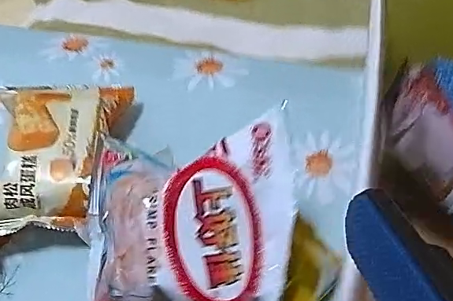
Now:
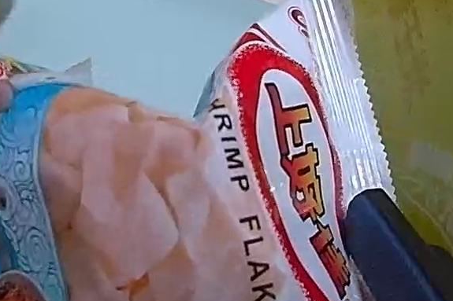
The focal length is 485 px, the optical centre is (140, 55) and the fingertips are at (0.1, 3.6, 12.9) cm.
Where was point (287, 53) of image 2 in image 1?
[228, 157]
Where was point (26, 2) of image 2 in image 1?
[149, 105]
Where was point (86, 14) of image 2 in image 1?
[187, 107]
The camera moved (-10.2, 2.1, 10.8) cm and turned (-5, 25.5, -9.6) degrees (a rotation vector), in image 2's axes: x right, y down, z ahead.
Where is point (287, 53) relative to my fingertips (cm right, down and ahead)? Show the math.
Same point in image 1: (228, 157)
Lens distortion: small
With the camera's turn undone = (228, 157) rotated by (5, -25.5, 9.6) degrees = (-6, 110)
Shift in x = -6 - 287 = -293 px
Pixels from centre = -6 - 140 = -146 px
Depth = (focal length * move right - pixels from centre * move ahead) / shift = (485 * (-10.2) - (-146) * 10.8) / (-293) = (-4947 - (-1576.8)) / (-293) = -3370.2 / (-293) = 11.5 cm
Right of the camera = (x - centre x) * depth / focal length = (287 - 140) * 11.5 / 485 = 3.5 cm
Down from the camera = (y - centre y) * depth / focal length = (53 - 55) * 11.5 / 485 = 0.0 cm
From the fingertips = (right, down, depth) - fingertips = (3.5, 0.0, 11.5) - (0.1, 3.6, 12.9) = (3.4, -3.6, -1.4) cm
Between the fingers? no
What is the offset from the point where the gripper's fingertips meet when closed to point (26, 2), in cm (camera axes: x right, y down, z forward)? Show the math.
Same point in image 1: (149, 105)
Lens distortion: small
With the camera's turn undone = (149, 105) rotated by (5, -25.5, 9.6) degrees = (-85, 46)
Shift in x = -85 - 26 = -111 px
Pixels from centre = -85 - 140 = -225 px
Depth = (focal length * move right - pixels from centre * move ahead) / shift = (485 * (-10.2) - (-225) * 10.8) / (-111) = (-4947 - (-2430)) / (-111) = -2517 / (-111) = 22.7 cm
Right of the camera ~ -5.5 cm
Down from the camera ~ -2.5 cm
From the fingertips = (right, down, depth) - fingertips = (-5.5, -2.5, 22.7) - (0.1, 3.6, 12.9) = (-5.6, -6.1, 9.8) cm
Between the fingers? no
